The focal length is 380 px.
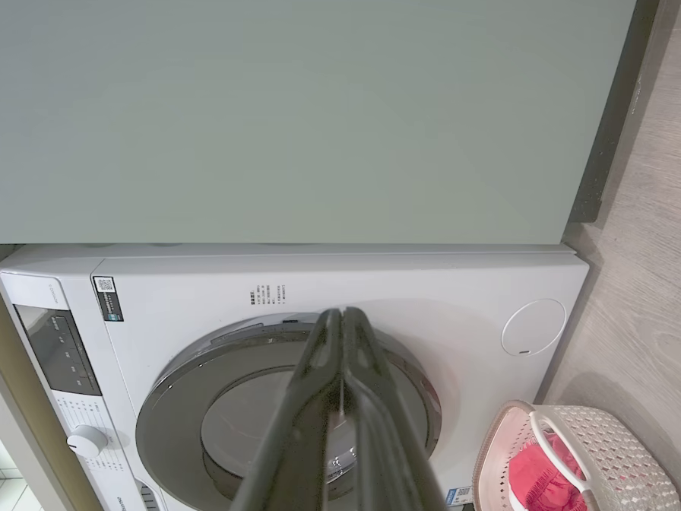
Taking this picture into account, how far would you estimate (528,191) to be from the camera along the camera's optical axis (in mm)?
526

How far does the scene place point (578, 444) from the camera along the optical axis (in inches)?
18.17

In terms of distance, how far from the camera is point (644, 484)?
16.78 inches

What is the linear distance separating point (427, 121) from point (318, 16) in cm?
16.7

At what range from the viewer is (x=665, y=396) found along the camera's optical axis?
18.57 inches

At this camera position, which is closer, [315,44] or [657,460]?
[315,44]

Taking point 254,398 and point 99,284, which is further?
point 254,398

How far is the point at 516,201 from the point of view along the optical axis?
0.53 meters

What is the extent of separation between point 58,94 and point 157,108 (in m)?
0.10

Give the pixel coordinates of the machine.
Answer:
(387, 290)

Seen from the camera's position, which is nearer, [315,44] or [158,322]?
[315,44]

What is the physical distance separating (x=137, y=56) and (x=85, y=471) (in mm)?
720

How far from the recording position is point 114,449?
2.018ft

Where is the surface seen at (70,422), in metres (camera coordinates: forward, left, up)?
(0.591, 0.456, -0.280)

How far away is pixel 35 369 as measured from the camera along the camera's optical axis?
55.1 cm

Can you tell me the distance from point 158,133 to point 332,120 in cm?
20.0

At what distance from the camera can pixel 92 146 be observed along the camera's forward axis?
0.43m

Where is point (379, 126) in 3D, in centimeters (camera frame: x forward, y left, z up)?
(46.6, -4.7, 15.5)
